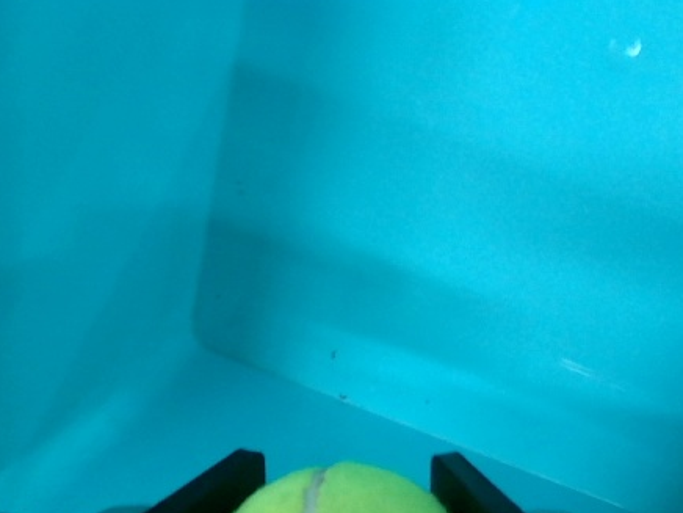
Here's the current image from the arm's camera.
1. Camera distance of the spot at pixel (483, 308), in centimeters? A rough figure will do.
22 centimeters
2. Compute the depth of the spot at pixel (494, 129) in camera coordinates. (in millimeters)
190 millimeters
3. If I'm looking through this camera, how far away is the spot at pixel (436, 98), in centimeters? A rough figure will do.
19 centimeters
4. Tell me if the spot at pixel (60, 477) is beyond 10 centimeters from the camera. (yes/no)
yes
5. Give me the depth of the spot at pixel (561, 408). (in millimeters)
227 millimeters
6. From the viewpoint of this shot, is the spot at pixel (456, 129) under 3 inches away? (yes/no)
no
